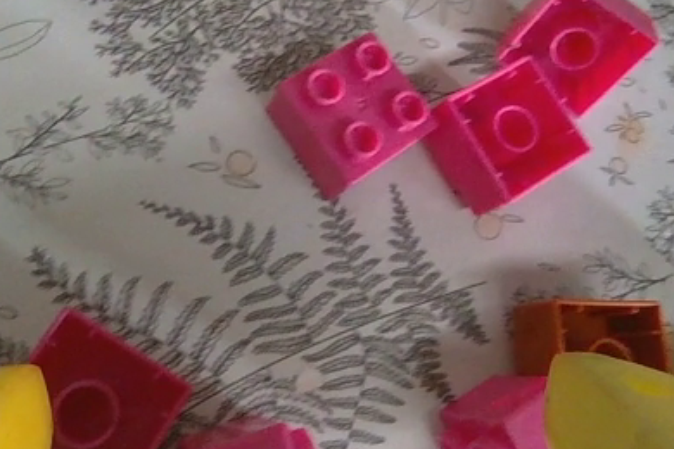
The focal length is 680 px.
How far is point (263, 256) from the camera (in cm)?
17.5
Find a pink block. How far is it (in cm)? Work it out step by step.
Position in the image: (583, 33)
Edge pixels: (529, 5), (624, 74)
Span in pixels = √((624 − 529)² + (74 − 5)²) = 117 px
Real span ≈ 3.3 cm
Distance from the camera = focal length × real span / span in pixels = 680 × 3.3 / 117 = 19.2 cm
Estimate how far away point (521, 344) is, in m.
0.180
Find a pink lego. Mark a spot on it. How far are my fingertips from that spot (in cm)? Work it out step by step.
Where the fingertips would meet: pixel (297, 394), depth ≈ 9.4 cm
Pink lego: pixel (349, 111), depth ≈ 17.2 cm
Ahead = object depth − fingertip depth = 17.2 − 9.4 = 7.8 cm
Right of the fingertips ≈ 1.5 cm
Down from the fingertips ≈ -4.4 cm
Total distance = √(ahead² + right² + down²) = √(7.8² + 1.5² + (-4.4)²) = 9.1 cm
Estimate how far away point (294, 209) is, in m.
0.181
